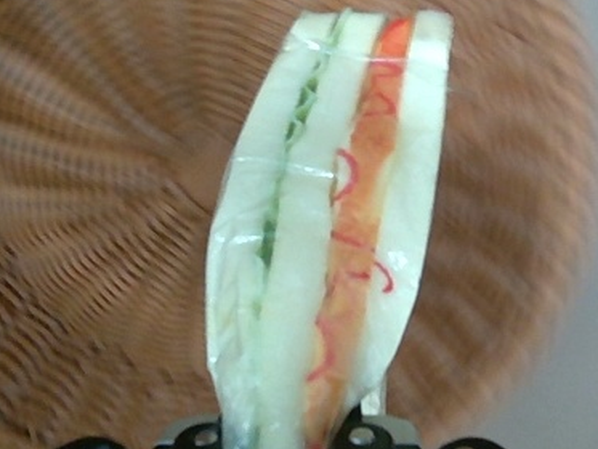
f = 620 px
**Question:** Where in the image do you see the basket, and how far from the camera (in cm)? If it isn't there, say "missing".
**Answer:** <42, 164>, 28 centimeters

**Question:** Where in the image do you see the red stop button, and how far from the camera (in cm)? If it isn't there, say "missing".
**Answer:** missing

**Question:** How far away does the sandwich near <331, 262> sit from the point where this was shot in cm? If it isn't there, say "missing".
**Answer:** About 13 centimeters from the camera.

